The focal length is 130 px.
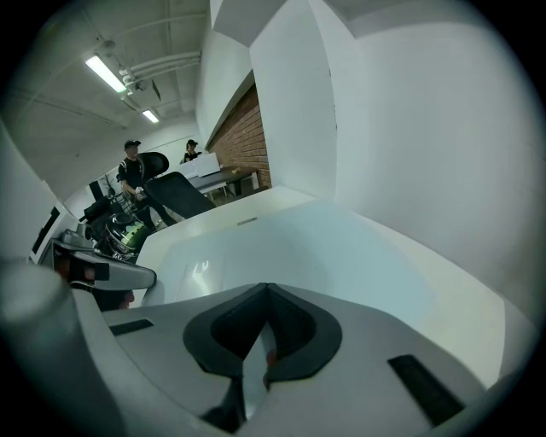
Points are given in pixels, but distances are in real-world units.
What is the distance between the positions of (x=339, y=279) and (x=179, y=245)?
1.224 ft

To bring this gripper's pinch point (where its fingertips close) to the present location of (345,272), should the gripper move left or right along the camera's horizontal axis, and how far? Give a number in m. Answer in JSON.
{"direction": "right", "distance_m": 0.120}

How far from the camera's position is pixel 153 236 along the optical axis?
36.9 cm

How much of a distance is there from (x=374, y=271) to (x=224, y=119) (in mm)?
1993

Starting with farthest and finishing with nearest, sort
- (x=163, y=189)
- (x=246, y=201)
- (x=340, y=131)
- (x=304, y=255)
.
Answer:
(x=163, y=189), (x=246, y=201), (x=340, y=131), (x=304, y=255)

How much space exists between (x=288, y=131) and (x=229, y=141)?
1.648 m

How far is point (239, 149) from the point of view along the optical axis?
58.23 inches

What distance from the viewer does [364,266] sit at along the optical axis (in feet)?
0.574

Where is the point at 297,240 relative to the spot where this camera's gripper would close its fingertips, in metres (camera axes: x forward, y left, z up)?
(0.150, -0.058, 0.013)

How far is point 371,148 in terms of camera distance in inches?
8.55

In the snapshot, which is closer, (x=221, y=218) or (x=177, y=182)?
(x=221, y=218)

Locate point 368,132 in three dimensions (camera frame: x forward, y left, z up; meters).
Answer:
(0.205, -0.207, 0.188)

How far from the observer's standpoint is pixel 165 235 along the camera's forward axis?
362mm

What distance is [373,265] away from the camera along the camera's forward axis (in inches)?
6.76

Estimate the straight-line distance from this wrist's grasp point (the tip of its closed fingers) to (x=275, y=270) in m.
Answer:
0.100

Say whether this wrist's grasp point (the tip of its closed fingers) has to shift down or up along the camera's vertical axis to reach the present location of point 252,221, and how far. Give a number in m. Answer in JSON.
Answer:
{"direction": "up", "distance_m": 0.051}

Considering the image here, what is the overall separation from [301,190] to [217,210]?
0.327 m

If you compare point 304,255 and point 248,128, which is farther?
point 248,128

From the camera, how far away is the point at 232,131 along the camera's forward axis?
1.446 m

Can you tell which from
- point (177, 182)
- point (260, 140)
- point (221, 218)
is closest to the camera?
point (221, 218)

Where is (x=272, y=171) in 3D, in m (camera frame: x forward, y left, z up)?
(0.631, -0.004, 0.253)

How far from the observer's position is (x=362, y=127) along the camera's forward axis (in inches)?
8.32

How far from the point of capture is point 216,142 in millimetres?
2480

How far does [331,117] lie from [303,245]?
1.051ft

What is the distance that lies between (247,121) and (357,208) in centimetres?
121.8

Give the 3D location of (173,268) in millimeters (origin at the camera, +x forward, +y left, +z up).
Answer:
(231, 213, -103)

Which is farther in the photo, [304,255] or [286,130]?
[286,130]
